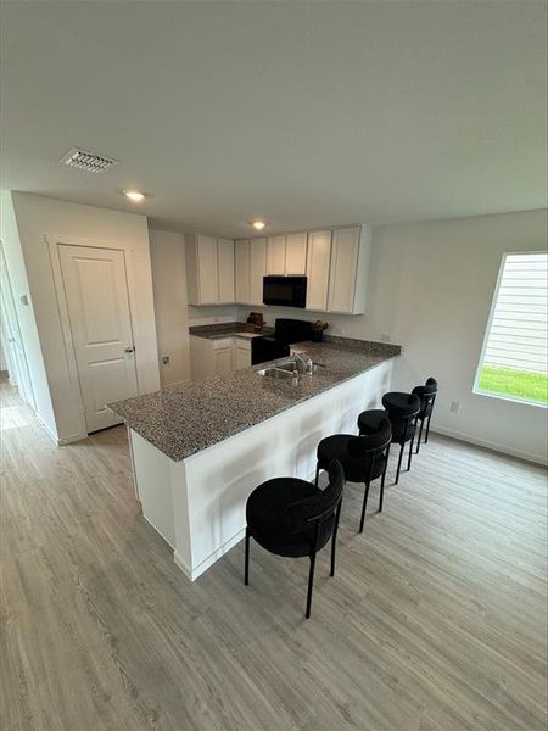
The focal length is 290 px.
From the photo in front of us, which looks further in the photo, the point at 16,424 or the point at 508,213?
the point at 16,424

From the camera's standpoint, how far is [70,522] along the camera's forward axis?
2145 mm

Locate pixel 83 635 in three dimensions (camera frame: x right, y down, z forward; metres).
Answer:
(-0.97, 1.38, 1.47)

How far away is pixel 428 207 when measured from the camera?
2711 mm

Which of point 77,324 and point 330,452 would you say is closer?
point 330,452

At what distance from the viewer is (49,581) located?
5.67ft

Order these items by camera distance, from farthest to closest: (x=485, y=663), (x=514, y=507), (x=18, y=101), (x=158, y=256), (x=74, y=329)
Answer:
(x=158, y=256), (x=74, y=329), (x=514, y=507), (x=485, y=663), (x=18, y=101)

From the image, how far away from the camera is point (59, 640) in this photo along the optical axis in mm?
1449

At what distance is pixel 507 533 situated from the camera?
7.16ft

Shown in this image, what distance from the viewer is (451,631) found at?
1.55 m

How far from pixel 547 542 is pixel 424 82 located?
2937 millimetres

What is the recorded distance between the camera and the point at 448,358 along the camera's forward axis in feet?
11.1

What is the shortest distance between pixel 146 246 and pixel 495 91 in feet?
11.2

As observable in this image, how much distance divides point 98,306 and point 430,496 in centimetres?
384

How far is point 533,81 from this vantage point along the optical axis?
1.02m

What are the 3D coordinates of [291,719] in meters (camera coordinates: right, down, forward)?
(0.07, 1.48, 1.21)

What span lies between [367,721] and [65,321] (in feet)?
12.0

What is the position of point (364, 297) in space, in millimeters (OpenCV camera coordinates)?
(1210, -901, 3844)

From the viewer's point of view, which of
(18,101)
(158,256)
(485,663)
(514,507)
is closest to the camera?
(18,101)

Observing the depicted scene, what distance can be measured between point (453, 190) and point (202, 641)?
3326mm

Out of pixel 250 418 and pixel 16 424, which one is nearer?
pixel 250 418

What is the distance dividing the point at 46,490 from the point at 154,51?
9.86ft

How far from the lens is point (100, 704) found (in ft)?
4.02
